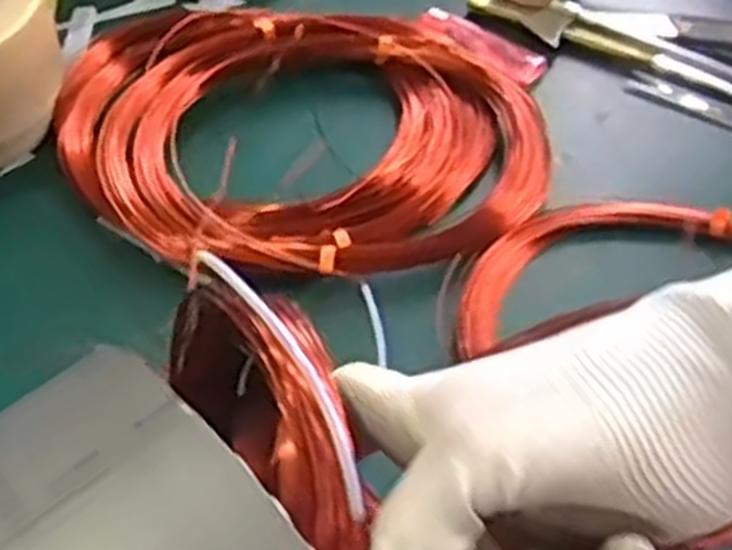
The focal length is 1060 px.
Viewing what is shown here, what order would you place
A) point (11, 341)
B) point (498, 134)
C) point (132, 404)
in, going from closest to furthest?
point (132, 404), point (11, 341), point (498, 134)

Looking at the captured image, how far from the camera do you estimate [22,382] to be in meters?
0.484

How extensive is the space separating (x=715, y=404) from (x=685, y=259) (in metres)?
0.266

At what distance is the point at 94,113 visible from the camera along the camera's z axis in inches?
21.58

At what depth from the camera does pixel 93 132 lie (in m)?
0.544

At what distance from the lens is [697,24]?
615 mm

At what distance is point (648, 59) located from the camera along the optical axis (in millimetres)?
608

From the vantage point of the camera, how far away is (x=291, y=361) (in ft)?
0.900

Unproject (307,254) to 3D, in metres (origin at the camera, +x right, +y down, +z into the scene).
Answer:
(-0.028, -0.010, 0.510)

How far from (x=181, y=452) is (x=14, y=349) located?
29.5cm

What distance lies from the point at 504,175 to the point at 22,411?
35.7cm

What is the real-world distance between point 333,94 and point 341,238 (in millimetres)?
108

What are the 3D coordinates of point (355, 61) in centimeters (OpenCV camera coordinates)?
(-0.6, -12.0, 60.5)

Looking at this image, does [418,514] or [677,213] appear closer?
[418,514]

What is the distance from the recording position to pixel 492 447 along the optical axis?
9.76 inches

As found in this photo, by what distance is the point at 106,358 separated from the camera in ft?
0.835

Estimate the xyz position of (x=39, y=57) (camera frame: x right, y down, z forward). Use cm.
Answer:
(-16.6, -11.0, 54.3)

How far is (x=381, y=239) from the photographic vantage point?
53.1 centimetres

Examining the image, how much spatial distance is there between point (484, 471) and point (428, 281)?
0.264 metres

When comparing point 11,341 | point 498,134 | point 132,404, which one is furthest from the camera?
point 498,134

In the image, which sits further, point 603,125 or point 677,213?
point 603,125

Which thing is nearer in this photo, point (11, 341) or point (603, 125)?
point (11, 341)

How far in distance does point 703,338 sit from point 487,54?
0.381 meters
